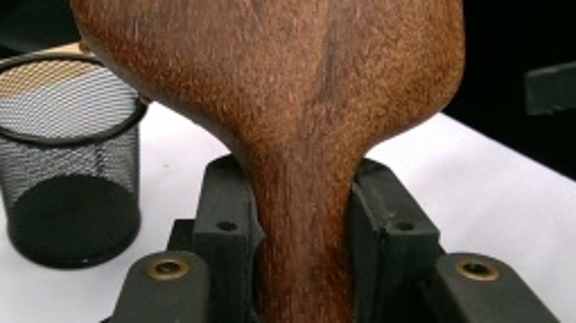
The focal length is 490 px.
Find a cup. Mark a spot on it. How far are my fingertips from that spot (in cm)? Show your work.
Where the fingertips would meet: at (303, 229), depth ≈ 11.4 cm
Cup: at (53, 107), depth ≈ 28.8 cm
Forward = object depth − fingertip depth = 28.8 − 11.4 = 17.4 cm
Right of the fingertips ≈ -13.3 cm
Down from the fingertips ≈ -6.0 cm
Distance = √(forward² + right² + down²) = √(17.4² + (-13.3)² + (-6.0)²) = 22.7 cm
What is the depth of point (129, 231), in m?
0.313
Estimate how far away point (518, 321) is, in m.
0.062
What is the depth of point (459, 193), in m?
0.422
